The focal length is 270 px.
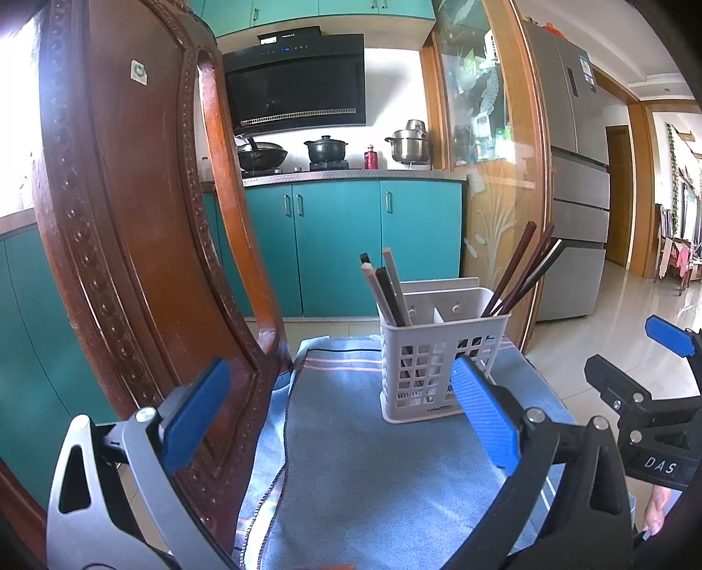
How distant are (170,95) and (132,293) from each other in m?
0.197

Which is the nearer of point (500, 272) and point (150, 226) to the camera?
point (150, 226)

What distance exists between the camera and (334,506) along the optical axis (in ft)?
0.650

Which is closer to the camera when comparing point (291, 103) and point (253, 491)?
point (253, 491)

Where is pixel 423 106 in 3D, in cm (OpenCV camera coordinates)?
(57.3, -121.6, 150.5)

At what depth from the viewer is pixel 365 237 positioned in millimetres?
1310

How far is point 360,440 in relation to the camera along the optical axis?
28.5cm

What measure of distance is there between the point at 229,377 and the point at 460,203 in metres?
1.375

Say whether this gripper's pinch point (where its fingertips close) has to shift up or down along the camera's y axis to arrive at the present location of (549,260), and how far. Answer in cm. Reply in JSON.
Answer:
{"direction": "up", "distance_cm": 5.7}

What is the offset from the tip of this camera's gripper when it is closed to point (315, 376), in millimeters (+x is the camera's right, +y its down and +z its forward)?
(-36, 102, 249)

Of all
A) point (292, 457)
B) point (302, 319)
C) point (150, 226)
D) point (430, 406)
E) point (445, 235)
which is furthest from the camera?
point (302, 319)

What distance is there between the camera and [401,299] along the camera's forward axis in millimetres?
241

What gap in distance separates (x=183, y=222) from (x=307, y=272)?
118.0 centimetres

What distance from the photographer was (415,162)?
1.543m

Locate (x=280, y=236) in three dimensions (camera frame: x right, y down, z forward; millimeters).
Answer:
(-299, -235, 1322)

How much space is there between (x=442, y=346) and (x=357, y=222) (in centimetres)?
108.6

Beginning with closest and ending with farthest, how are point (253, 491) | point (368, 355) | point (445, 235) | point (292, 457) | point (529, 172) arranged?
point (253, 491), point (292, 457), point (368, 355), point (529, 172), point (445, 235)

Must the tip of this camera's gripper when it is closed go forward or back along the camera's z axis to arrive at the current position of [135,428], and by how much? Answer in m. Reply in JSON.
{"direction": "back", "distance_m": 0.076}

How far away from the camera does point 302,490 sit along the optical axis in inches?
8.28

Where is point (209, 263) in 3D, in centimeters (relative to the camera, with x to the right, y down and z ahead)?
(-12.2, -1.9, 23.1)

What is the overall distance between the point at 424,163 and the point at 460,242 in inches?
24.81

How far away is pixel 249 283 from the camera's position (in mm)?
356

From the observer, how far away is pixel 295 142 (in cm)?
160.6

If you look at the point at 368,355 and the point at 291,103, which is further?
the point at 291,103

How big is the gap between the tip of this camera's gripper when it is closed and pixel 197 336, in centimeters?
13.0

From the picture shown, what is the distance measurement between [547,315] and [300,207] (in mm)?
1521

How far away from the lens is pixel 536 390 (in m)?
0.285
